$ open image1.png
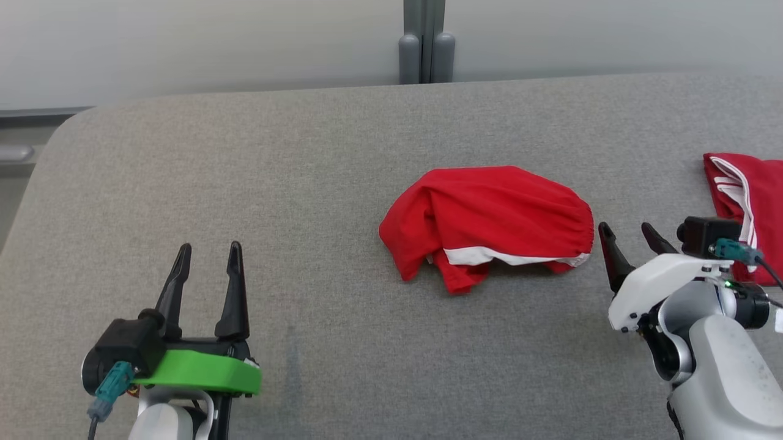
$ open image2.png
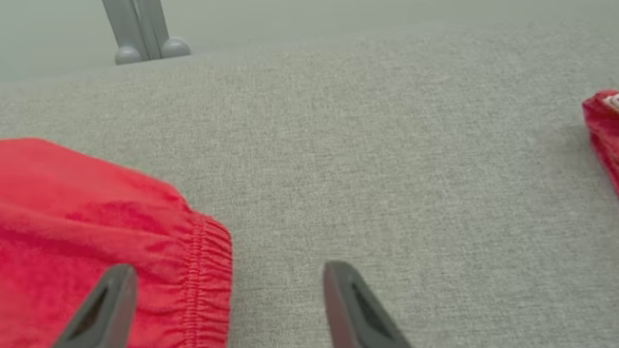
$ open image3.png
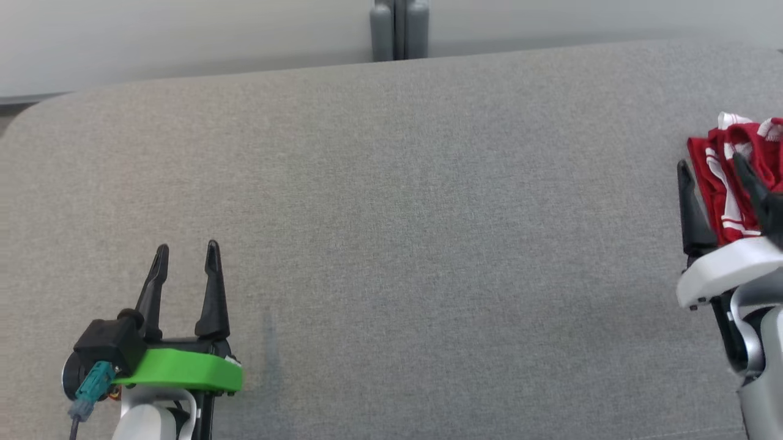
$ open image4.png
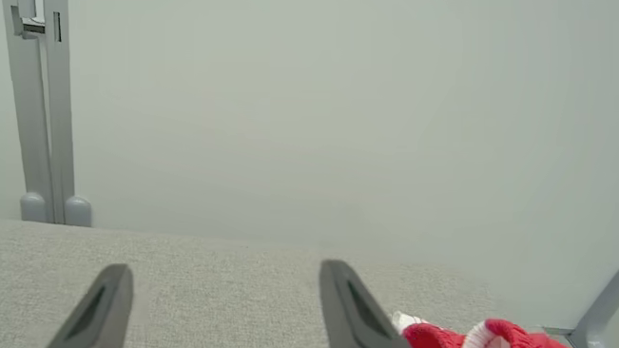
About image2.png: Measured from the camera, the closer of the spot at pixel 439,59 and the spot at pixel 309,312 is the spot at pixel 309,312.
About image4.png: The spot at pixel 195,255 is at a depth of 16.0 inches.
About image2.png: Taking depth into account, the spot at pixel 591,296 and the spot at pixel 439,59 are 7.3 inches apart.
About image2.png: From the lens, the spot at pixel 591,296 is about 8.1 inches away.
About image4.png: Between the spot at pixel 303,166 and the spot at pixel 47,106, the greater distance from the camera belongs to the spot at pixel 303,166.
